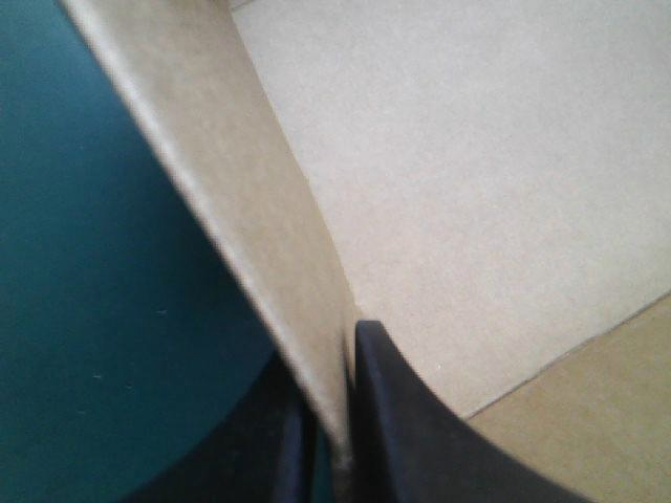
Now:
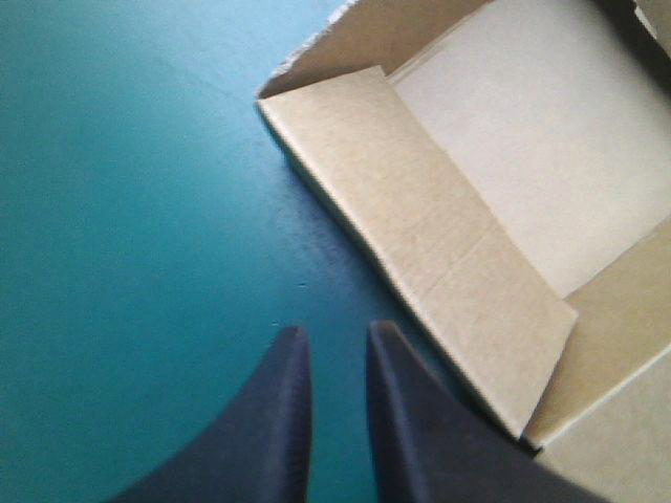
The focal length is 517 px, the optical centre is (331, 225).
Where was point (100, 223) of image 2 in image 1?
out of view
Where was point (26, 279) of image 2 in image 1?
out of view
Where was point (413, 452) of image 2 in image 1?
on the gripper
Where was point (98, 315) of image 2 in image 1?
out of view
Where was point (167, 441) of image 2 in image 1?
out of view
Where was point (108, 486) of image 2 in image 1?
out of view
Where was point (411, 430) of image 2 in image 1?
on the gripper
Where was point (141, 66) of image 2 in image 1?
out of view
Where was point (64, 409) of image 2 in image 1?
out of view
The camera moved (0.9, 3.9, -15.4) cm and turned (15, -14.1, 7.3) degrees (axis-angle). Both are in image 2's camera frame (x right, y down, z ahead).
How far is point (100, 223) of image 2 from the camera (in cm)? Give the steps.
Match in image 1: out of view, so can't triangulate
Estimated depth ≈ 32.7 cm
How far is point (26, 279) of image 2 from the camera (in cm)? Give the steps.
Match in image 1: out of view, so can't triangulate
Estimated depth ≈ 32.7 cm
